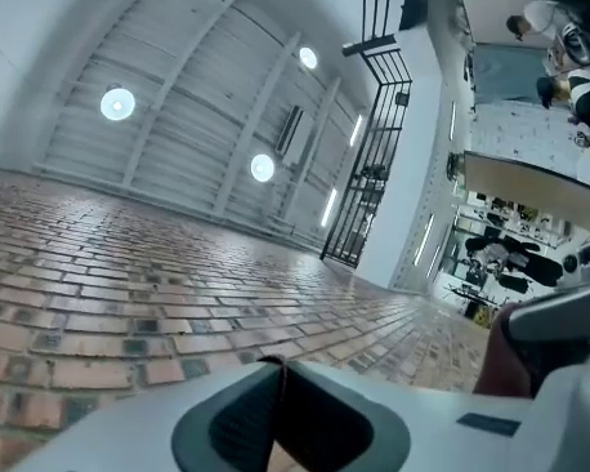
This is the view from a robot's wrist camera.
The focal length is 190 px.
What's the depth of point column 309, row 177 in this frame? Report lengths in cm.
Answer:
565.7 centimeters
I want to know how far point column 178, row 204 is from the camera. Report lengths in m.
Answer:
3.433 meters
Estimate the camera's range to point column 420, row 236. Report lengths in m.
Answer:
3.647 meters
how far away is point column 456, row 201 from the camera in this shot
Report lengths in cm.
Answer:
298.3 centimeters
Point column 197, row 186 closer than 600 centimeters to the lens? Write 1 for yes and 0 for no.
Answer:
1
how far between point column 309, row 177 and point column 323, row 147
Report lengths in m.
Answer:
1.065 meters
